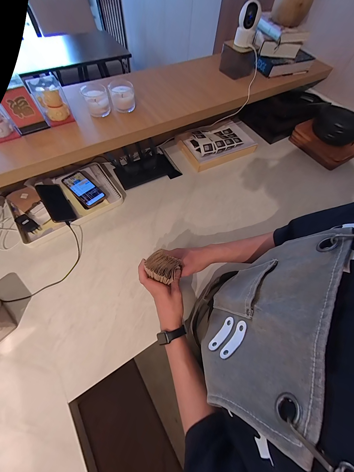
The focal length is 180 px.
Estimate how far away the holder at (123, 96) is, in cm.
59.6
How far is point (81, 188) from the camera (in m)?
0.645
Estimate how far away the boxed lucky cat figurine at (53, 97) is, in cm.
52.9
